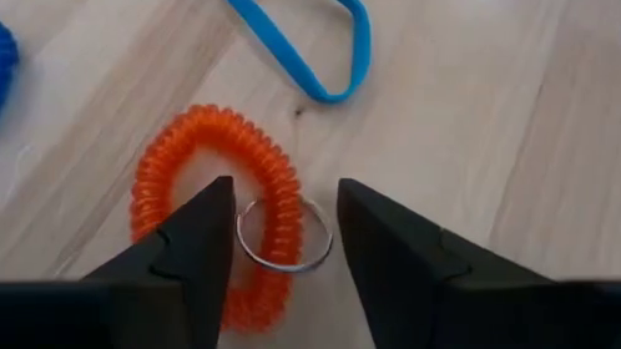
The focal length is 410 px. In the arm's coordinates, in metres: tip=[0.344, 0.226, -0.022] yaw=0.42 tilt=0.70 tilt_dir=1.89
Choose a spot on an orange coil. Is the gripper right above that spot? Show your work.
Orange coil: at (283, 224)
Going straight down, the gripper lands at: (292, 196)
Gap right in the image ≈ -0.005 m
Gap up in the image ≈ -0.009 m
Image right, in the arm's axes = (cos(yaw), sin(yaw)) = (cos(0.42), sin(0.42)) = (0.913, 0.408)
Image up, in the arm's axes = (-sin(yaw), cos(yaw)) = (-0.408, 0.913)
Move = gap right · image right + gap up · image up = -0.005 · (0.913, 0.408) + (-0.009) · (-0.408, 0.913) = (-0.001, -0.010) m
Target = tip + move = (0.344, 0.226) + (-0.001, -0.010) = (0.343, 0.216) m
Length of the move = √((-0.001)² + (-0.010)²) = 0.010 m
Lined up (within 0.02 m)? 0.010 < 0.02, so yes
